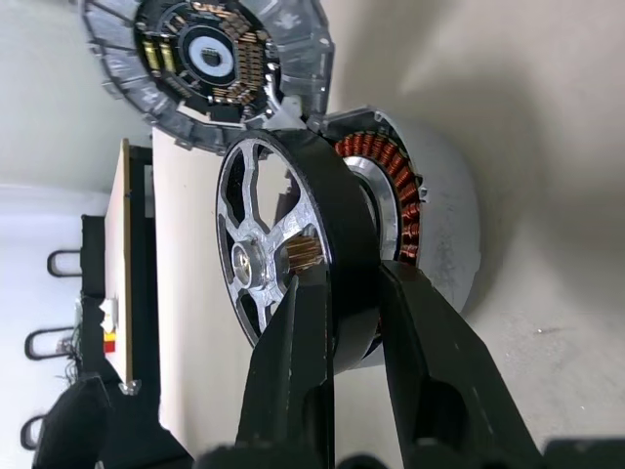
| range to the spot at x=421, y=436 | 0.069 meters. |
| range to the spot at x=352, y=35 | 0.183 meters. |
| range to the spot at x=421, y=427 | 0.068 meters. |
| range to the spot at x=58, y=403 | 0.200 meters. |
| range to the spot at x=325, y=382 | 0.062 meters. |
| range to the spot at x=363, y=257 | 0.093 meters. |
